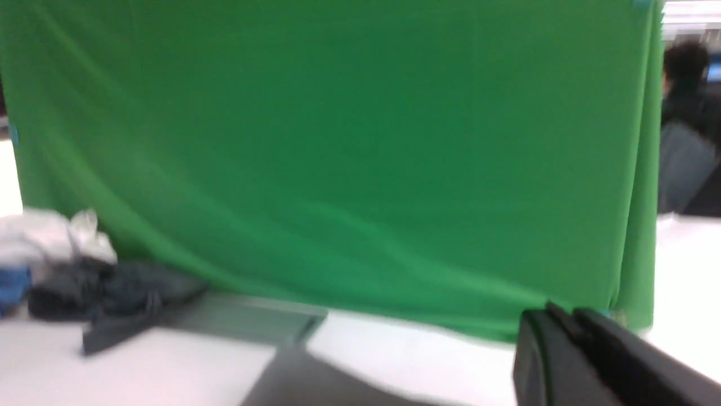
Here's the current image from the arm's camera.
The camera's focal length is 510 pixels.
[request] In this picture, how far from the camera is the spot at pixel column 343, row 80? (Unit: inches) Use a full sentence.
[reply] The spot at pixel column 343, row 80 is at a depth of 27.7 inches.
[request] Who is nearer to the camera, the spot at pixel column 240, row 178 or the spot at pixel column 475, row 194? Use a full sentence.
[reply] Between the spot at pixel column 240, row 178 and the spot at pixel column 475, row 194, the one that comes first in depth is the spot at pixel column 475, row 194.
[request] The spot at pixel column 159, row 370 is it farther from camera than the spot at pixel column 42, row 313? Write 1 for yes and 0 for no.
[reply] 0
